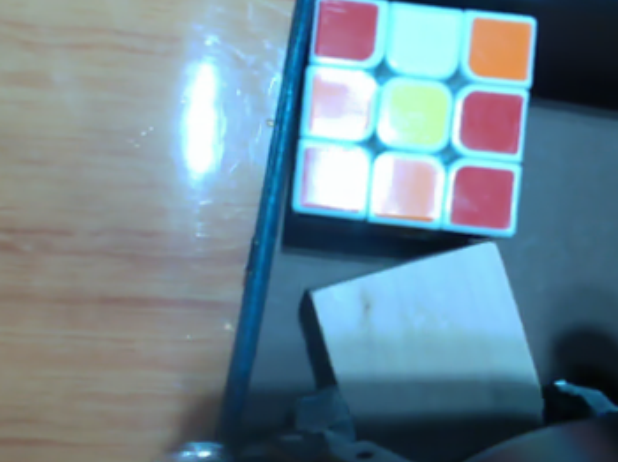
Query: Report the depth value at the multicoloured puzzle cube located at <419, 113>. Tell me briefly.
Result: The distance between the lens and the multicoloured puzzle cube located at <419, 113> is 0.20 m.
Query: the multicoloured puzzle cube located at <419, 113> how wide
Tell me briefly.
Result: To grasp the multicoloured puzzle cube located at <419, 113>, the gripper must open about 0.06 m.
